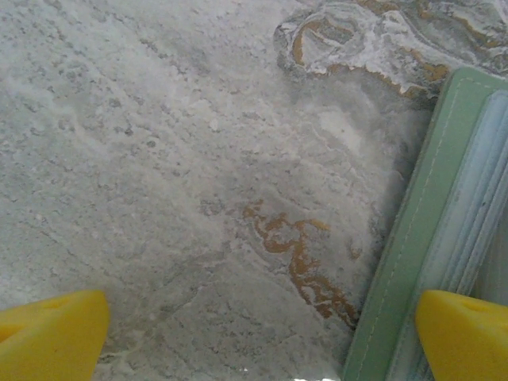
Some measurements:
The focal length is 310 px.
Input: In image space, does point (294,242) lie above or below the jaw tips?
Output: above
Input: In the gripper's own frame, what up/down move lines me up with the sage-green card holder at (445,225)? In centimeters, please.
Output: up 2.1cm
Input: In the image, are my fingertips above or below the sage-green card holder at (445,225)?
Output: below
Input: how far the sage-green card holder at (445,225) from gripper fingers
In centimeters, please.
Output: 6.1cm
